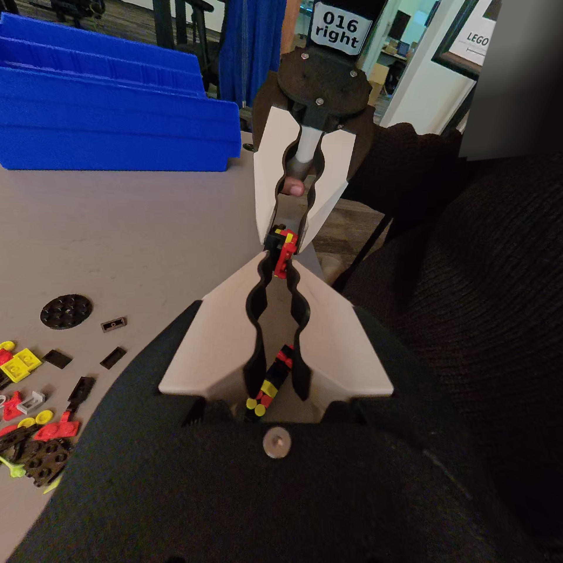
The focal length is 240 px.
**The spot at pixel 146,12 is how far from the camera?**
I'd estimate 436.9cm.

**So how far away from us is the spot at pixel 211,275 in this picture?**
It's roughly 25.5cm from the lens.

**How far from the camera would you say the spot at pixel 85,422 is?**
15.5cm from the camera.

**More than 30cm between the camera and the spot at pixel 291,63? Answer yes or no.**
No

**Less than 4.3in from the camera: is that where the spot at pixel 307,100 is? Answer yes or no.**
No

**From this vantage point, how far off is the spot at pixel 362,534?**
Approximately 3.9cm.

